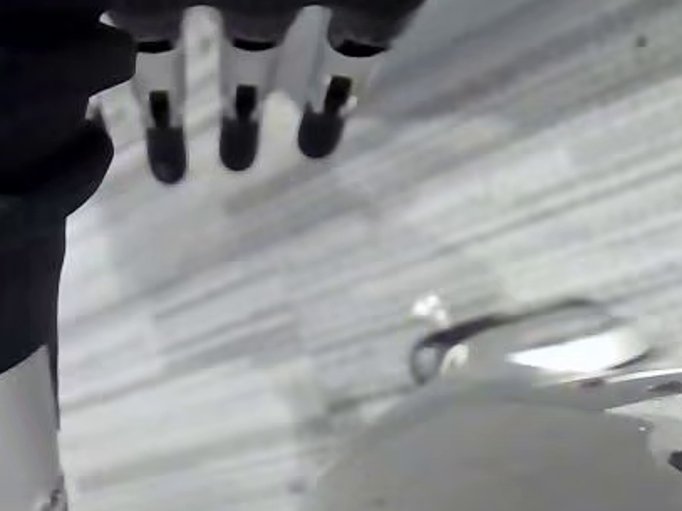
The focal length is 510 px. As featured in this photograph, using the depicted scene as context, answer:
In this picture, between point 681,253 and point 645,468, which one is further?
point 681,253

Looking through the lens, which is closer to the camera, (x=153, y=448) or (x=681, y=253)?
(x=681, y=253)

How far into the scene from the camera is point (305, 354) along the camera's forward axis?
0.64 m

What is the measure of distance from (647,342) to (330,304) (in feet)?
1.00

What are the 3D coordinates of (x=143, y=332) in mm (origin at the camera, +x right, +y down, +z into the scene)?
(-294, 115, 719)

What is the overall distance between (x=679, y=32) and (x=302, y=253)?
1.373 feet

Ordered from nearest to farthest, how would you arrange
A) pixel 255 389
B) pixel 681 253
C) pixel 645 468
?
pixel 645 468 < pixel 681 253 < pixel 255 389

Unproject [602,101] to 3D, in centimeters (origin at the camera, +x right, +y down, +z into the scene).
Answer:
(24.0, -14.6, 52.4)

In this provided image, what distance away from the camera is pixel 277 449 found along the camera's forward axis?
2.138 feet

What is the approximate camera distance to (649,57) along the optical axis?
0.51 meters

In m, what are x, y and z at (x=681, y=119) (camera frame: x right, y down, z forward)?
(0.294, -0.120, 0.504)

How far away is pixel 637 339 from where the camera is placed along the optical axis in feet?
1.66

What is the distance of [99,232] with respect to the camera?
0.75m

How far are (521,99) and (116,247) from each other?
1.881 feet

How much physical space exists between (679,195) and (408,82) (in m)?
0.27

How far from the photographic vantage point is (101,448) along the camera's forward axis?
75.1 cm

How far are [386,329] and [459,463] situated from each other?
1.416ft

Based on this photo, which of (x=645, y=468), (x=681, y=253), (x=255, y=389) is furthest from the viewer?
(x=255, y=389)

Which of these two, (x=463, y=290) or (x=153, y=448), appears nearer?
(x=463, y=290)

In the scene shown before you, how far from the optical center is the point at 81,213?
757 mm

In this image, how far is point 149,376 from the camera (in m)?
0.72

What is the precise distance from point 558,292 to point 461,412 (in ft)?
1.17

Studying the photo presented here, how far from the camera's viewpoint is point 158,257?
0.71 meters
